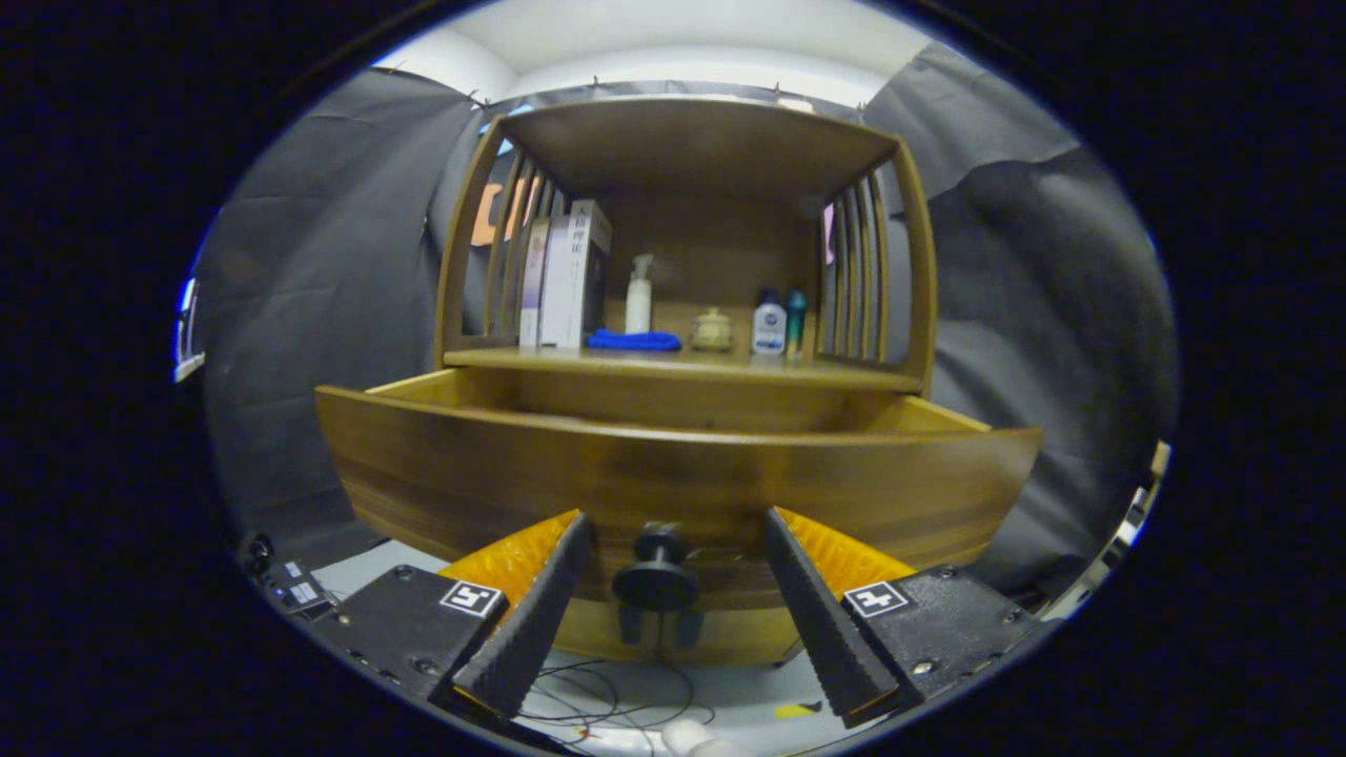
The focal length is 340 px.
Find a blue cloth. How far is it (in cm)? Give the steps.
Position in the image: (656, 340)
Edges: (589, 338), (679, 342)
Size in the image = sqrt((679 - 589)^2 + (342 - 338)^2) = 90 px
Actual size: about 14.0 cm
Depth = focal length * actual size / size in the image = 340 * 14.0 / 90 = 52.9 cm
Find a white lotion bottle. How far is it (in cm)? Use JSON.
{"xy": [637, 290], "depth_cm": 59.8}
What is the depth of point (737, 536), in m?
0.144
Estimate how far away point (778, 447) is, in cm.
13.7
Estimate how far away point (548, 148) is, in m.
0.369
